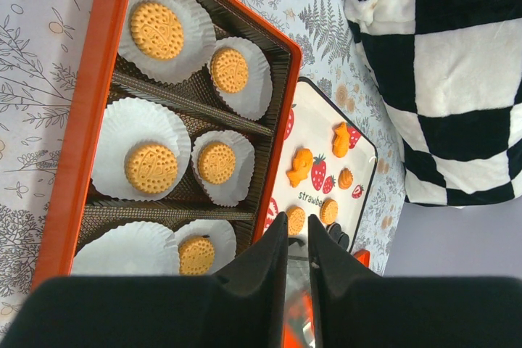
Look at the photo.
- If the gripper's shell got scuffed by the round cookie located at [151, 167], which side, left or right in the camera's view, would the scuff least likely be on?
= right
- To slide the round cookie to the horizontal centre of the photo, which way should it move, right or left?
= right
